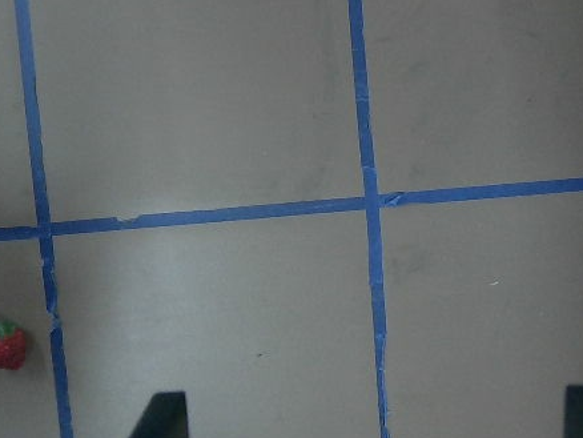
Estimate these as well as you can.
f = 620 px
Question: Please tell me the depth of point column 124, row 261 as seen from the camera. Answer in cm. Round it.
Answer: around 47 cm

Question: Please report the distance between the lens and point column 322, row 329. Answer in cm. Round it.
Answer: around 47 cm

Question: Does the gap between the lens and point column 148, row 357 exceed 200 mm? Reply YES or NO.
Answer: YES

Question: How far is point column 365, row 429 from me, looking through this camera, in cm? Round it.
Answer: around 48 cm

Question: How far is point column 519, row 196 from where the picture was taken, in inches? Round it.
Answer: around 18 in

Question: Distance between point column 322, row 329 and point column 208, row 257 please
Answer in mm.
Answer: around 101 mm

